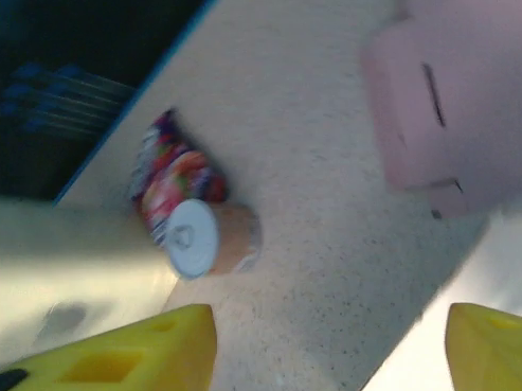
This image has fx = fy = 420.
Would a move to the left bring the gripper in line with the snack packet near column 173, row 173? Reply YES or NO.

YES

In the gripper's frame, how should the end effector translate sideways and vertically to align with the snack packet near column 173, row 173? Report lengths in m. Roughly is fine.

left 0.17 / down 0.13

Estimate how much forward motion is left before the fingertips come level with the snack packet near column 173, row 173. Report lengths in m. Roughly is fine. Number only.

0.34

